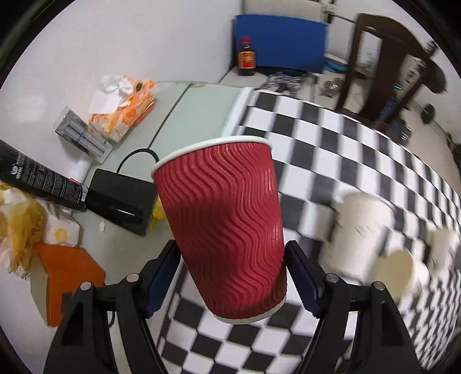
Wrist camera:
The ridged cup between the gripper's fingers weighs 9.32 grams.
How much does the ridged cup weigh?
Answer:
The ridged cup weighs 9.32 grams.
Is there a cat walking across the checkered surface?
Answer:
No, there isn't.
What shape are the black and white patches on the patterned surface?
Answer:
Square
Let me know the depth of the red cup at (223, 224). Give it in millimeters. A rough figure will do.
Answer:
78 millimetres
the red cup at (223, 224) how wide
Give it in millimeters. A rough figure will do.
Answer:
59 millimetres
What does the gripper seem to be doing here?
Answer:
Picking up or moving a cup
